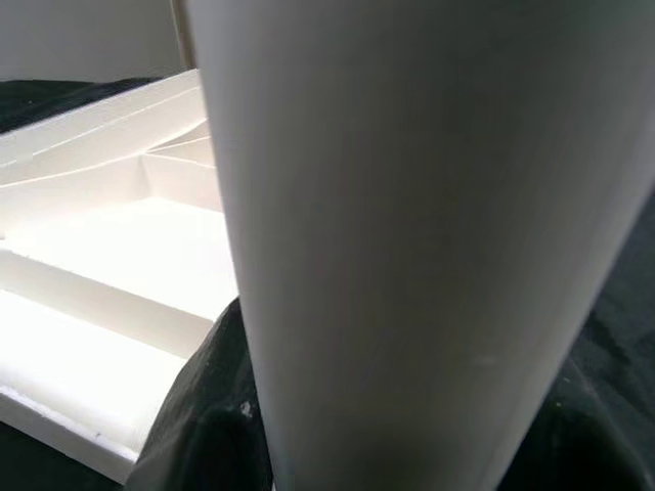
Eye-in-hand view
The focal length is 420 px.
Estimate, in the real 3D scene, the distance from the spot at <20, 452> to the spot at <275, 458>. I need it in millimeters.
110 mm
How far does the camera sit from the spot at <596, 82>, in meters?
0.041 m
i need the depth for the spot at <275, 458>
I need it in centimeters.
6.6 cm
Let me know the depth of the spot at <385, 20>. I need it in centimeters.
3.5 cm
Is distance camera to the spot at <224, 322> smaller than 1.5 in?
No
